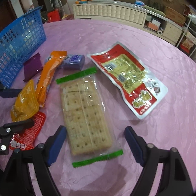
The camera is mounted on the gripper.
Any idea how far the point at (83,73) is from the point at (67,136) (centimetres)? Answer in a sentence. The estimated distance from the point at (67,136) to the point at (83,73) is 10.1 centimetres.
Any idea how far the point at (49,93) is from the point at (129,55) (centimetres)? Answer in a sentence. The estimated distance from the point at (129,55) to the point at (49,93) is 16.5 centimetres.
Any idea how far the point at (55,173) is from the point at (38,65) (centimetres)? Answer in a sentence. The estimated distance from the point at (38,65) to the point at (55,173) is 21.4 centimetres.
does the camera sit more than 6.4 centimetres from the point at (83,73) yes
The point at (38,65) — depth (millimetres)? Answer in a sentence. The depth of the point at (38,65) is 167 millimetres.
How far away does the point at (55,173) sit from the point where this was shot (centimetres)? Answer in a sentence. From the viewpoint of this photo, the point at (55,173) is 9.0 centimetres away.
